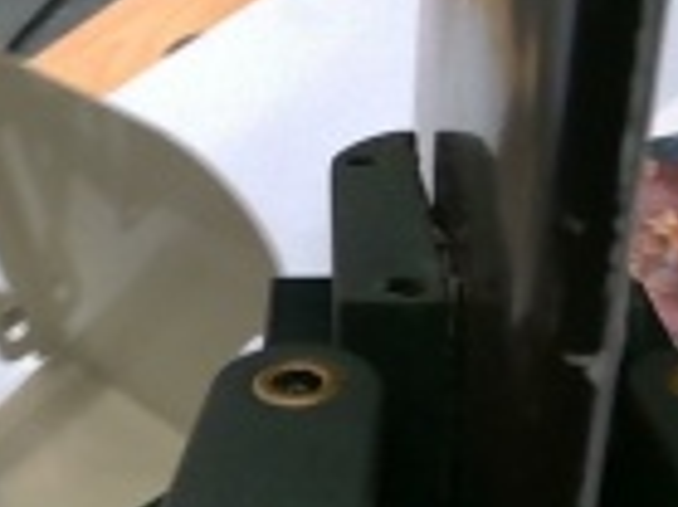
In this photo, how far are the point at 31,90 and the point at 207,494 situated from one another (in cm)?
26.4

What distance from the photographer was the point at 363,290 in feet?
0.280

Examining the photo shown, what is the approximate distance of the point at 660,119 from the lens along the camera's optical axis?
1.656ft

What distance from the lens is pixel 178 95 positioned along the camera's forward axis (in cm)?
56.1

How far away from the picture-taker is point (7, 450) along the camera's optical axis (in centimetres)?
41.7

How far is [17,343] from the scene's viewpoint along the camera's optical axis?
16.76 inches

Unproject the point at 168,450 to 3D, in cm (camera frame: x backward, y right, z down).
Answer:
(-41.3, -6.6, 7.6)

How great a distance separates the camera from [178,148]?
0.908ft

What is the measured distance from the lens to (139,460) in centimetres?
41.1

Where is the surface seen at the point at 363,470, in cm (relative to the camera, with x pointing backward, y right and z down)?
(-6.7, 0.2, 1.4)

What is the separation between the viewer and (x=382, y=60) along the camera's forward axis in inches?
22.44

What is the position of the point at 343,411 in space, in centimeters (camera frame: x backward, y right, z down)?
(-7.3, 0.0, 1.1)

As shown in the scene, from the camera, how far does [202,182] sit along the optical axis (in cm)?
28.2
